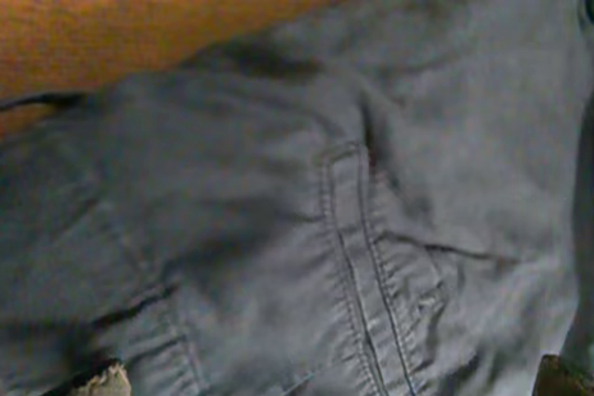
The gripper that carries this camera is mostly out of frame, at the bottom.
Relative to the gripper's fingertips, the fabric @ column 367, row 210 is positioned 0.5 inches right, 0.3 inches up and 3.1 inches forward.
